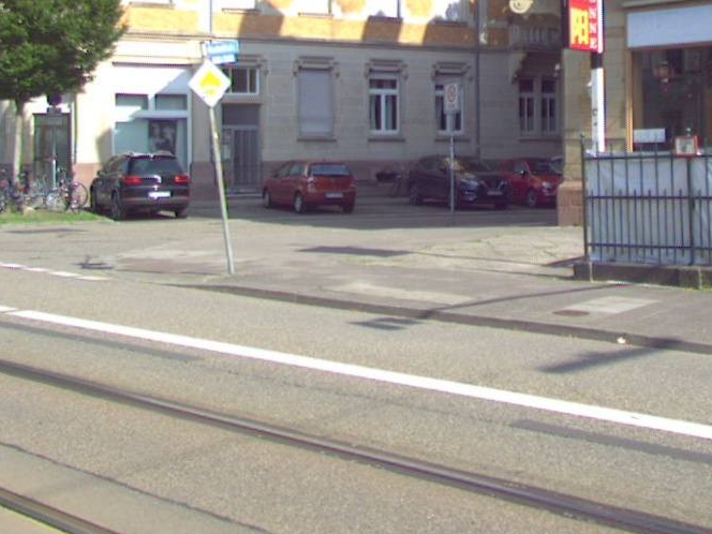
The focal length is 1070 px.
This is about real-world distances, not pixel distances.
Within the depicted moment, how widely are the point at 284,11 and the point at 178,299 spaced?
24.0 m

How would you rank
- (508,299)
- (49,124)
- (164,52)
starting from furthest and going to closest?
(164,52) > (49,124) > (508,299)

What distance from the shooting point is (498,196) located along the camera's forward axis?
101ft

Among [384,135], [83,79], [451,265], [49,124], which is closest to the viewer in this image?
[451,265]

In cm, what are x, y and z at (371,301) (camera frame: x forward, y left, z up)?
(1112, -17, -33)

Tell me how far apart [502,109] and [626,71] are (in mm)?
20383

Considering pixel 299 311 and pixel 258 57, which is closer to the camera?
pixel 299 311

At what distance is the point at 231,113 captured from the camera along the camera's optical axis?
34377mm

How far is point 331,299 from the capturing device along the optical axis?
37.6 feet

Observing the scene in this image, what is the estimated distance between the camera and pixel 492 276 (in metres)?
13.1

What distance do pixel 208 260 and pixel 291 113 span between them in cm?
1899

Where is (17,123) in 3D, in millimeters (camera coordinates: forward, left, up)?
(27089, 8391, 3509)

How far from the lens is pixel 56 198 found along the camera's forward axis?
28333mm

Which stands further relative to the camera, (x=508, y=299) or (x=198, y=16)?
(x=198, y=16)

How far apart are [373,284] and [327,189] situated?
55.3ft

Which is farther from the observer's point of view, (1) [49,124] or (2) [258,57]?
(2) [258,57]

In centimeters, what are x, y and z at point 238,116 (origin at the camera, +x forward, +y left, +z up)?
(3456, 375, 476)

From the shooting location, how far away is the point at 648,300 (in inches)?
419

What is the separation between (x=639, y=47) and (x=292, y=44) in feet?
61.7

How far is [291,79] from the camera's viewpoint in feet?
115

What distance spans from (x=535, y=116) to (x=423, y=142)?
486cm

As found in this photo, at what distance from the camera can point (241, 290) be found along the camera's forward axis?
12.3 meters

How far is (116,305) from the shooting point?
456 inches
